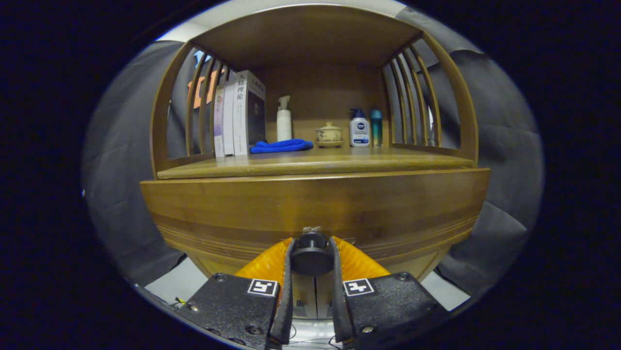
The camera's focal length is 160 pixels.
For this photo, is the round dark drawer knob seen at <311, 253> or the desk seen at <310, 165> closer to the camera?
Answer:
The round dark drawer knob.
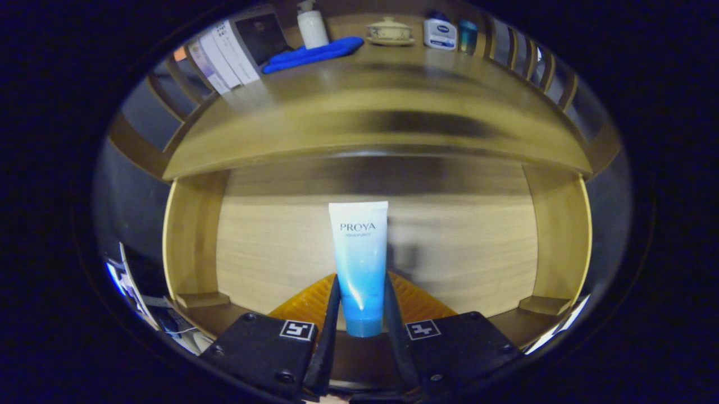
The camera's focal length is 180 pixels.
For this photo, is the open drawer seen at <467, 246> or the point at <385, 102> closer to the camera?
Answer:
The point at <385, 102>.
